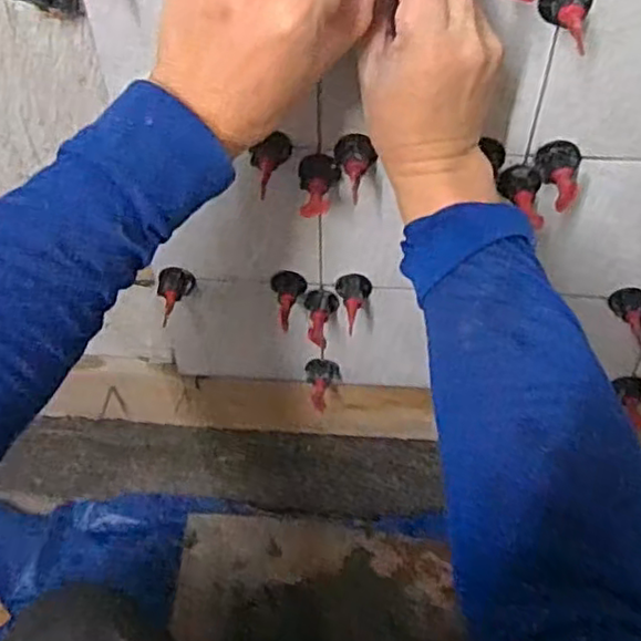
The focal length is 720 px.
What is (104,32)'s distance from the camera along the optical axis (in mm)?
454

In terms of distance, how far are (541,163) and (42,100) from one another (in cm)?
37.6

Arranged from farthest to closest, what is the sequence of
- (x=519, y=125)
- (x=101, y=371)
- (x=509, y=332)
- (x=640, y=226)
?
(x=101, y=371) > (x=640, y=226) > (x=519, y=125) > (x=509, y=332)

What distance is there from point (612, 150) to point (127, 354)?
0.510m

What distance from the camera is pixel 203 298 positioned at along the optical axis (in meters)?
0.673

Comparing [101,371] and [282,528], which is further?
[282,528]

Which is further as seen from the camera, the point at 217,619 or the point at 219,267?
the point at 217,619

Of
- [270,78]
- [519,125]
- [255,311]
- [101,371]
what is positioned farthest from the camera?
[101,371]

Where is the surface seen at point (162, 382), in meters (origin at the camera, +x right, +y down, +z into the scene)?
(-0.169, 0.065, 0.778)

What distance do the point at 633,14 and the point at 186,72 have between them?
0.922ft

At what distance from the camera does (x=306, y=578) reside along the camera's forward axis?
0.966 m

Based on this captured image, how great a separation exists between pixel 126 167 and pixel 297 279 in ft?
1.038

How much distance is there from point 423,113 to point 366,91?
4.3 centimetres

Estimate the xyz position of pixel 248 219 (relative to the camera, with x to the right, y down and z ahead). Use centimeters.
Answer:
(-6.0, -8.5, 59.8)

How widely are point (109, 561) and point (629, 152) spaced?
0.879m

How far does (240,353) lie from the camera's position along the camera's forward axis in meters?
0.726

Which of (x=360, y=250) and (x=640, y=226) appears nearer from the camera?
(x=640, y=226)

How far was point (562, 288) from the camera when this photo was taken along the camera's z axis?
24.21 inches

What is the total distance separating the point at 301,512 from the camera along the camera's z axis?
1034 mm

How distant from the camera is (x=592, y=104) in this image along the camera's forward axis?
480mm

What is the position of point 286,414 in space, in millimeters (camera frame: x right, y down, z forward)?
(-37, 100, 794)

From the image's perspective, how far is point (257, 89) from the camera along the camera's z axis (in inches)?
13.23

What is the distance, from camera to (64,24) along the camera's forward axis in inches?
18.98
